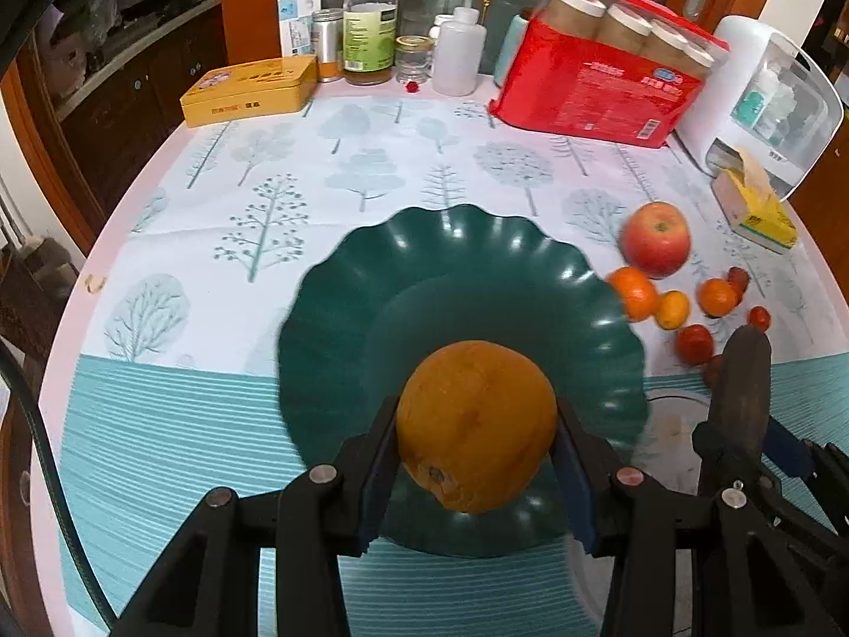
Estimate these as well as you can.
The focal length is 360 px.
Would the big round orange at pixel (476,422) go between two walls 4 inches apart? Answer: yep
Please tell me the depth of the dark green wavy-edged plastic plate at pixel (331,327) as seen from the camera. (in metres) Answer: 0.224
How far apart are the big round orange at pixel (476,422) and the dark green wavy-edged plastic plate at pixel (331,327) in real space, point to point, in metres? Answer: 0.161
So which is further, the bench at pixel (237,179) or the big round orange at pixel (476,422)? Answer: bench
